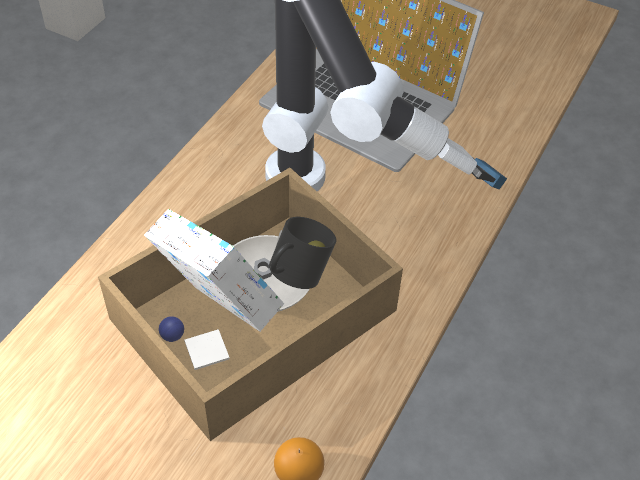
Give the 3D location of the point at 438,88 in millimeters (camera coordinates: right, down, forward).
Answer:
(253, -324, 1899)

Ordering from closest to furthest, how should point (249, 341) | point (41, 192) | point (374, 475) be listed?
point (249, 341) → point (374, 475) → point (41, 192)

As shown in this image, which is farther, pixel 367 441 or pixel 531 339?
pixel 531 339

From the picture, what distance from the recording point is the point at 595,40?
2078 millimetres

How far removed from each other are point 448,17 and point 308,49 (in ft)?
1.46

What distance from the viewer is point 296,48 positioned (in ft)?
4.87

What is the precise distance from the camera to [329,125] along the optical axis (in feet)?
6.07

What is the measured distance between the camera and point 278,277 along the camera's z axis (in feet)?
4.90

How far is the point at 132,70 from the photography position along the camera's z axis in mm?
3073

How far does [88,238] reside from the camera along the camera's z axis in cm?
258.3

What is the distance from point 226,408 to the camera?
1361mm

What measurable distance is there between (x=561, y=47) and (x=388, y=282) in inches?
35.46

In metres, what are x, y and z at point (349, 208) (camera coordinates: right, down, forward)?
(0.057, -0.061, 1.719)

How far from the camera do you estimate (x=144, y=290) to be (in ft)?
5.03

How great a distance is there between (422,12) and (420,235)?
490 millimetres

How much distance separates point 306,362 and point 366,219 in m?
0.36

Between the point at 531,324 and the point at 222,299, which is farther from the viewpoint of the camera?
the point at 531,324

